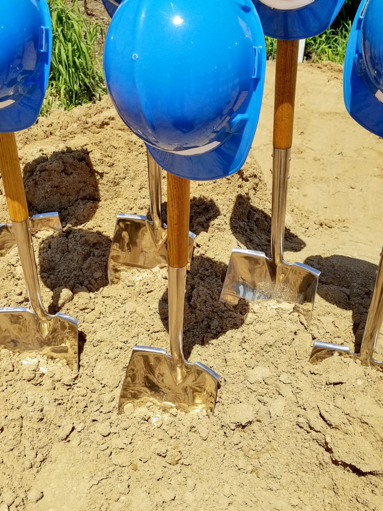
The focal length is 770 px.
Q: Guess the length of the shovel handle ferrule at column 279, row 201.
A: 0.26 metres.
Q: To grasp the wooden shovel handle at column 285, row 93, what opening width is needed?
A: 0.04 metres.
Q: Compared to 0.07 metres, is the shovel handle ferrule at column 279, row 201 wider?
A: No.
